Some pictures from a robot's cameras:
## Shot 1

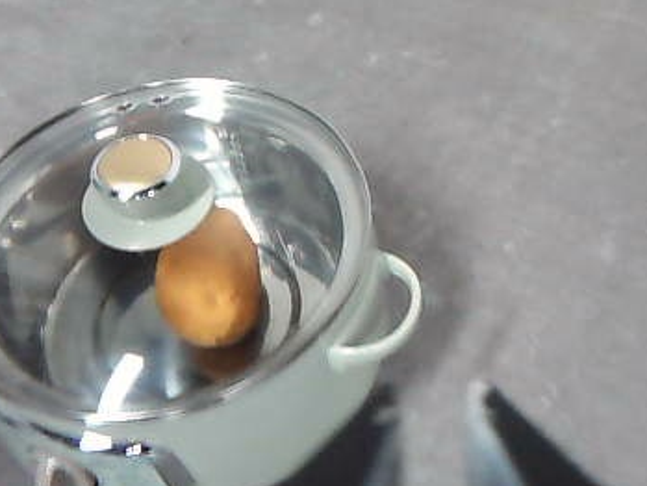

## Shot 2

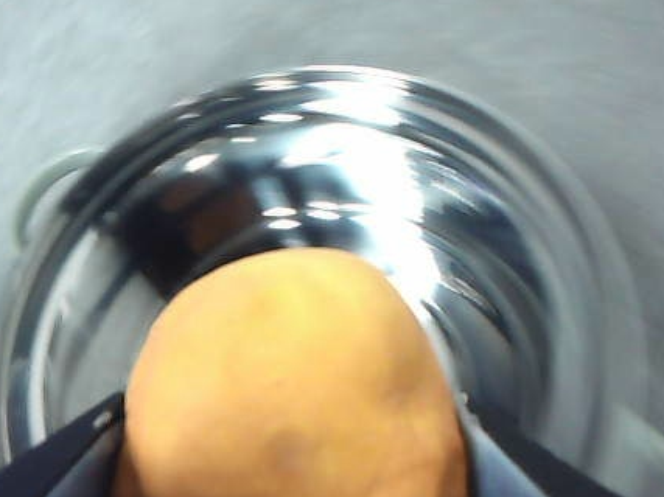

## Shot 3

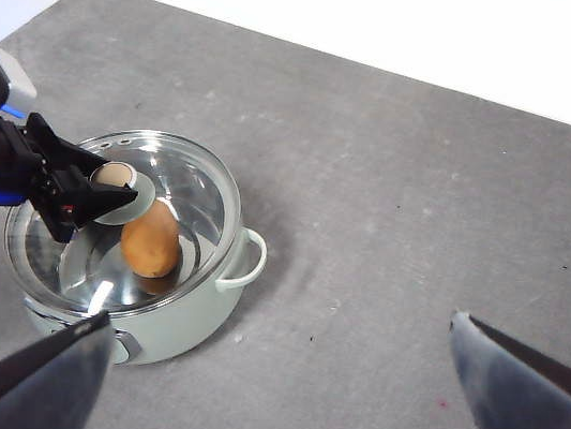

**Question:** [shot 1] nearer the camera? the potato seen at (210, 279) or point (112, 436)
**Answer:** Point (112, 436)

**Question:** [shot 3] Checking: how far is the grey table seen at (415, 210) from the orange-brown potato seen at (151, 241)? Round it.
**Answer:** 0.37 m

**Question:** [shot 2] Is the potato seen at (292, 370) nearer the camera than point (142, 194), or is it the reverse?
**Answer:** The potato seen at (292, 370)

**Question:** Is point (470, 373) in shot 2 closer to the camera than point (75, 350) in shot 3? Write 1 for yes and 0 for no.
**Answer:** 0

